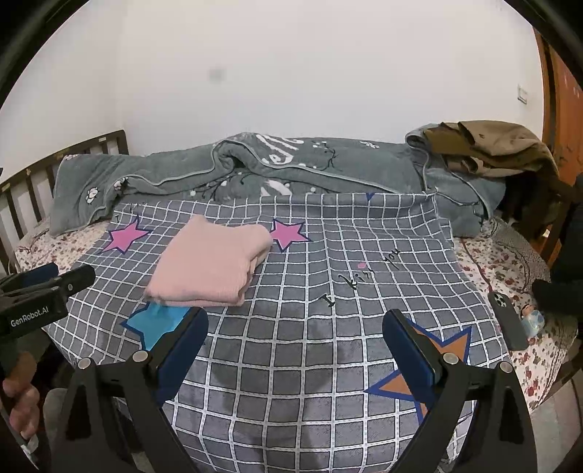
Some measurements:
Q1. What's the camera's distance to the point at (387, 321) (centimeters)? Leave out the unit.
A1. 10.1

Q2. Tell me which of the point at (324, 146) and the floral sheet near (485, 269) is more distant from the lens.
A2. point at (324, 146)

Q3. Measure how much further back the point at (217, 109) is relative to the point at (250, 209). Use centimeters. Leave out the unit.
A3. 27.0

